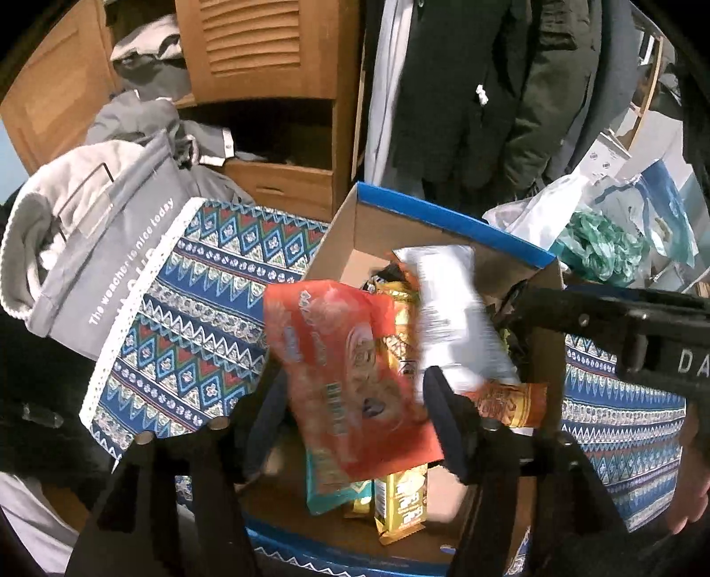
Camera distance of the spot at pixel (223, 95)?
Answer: 46.6cm
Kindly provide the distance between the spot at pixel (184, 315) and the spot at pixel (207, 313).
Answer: 3.4cm
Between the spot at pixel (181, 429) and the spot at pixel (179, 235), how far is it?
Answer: 27.1cm
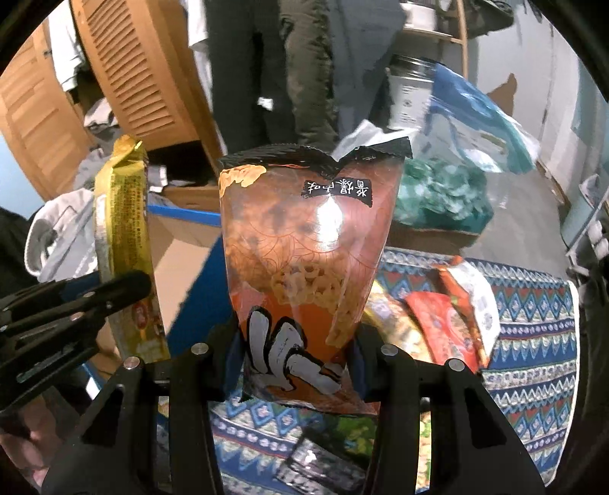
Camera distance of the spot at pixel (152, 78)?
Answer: 47.2cm
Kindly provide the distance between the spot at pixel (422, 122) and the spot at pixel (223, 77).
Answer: 45.1cm
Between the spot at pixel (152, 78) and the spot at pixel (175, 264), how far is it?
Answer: 57.3cm
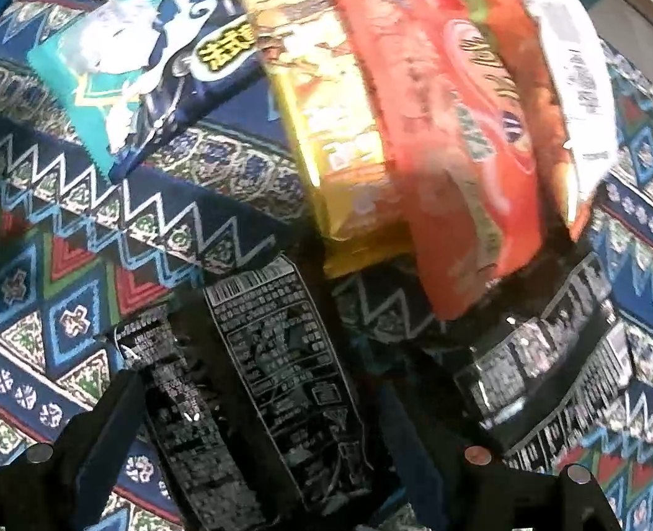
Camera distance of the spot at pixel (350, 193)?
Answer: 11.7cm
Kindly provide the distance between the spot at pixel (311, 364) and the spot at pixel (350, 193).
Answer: 5.3cm
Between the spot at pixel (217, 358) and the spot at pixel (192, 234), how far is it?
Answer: 5.1cm
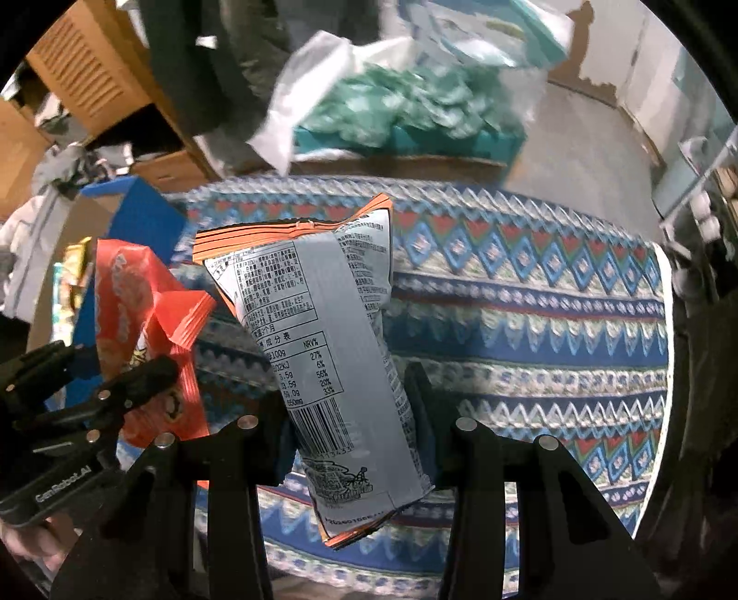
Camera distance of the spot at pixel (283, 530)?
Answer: 18.8cm
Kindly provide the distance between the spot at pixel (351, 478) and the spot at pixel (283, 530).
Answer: 20.1cm
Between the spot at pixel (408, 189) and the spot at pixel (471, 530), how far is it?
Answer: 28.5cm
